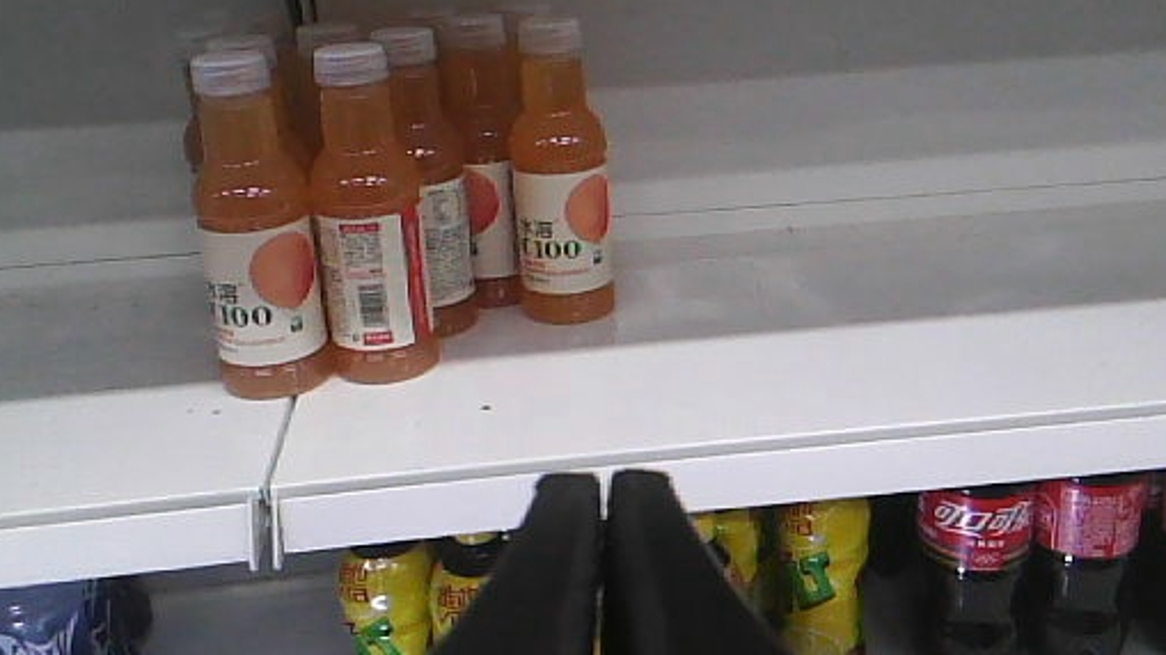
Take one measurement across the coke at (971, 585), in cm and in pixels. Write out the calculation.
True span: about 6.2 cm
Endpoints: (926, 585), (1015, 585)
Apparent span = 1015 - 926 = 89 px
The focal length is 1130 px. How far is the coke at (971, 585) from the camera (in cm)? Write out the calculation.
Distance = focal length * true span / apparent span = 1130 * 6.2 / 89 = 78.7 cm
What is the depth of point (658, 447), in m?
0.602
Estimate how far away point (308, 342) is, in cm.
67.4
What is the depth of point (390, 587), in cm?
74.1
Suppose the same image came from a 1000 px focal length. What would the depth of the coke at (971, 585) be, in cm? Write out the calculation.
Distance = focal length * true span / apparent span = 1000 * 6.2 / 89 = 69.7 cm
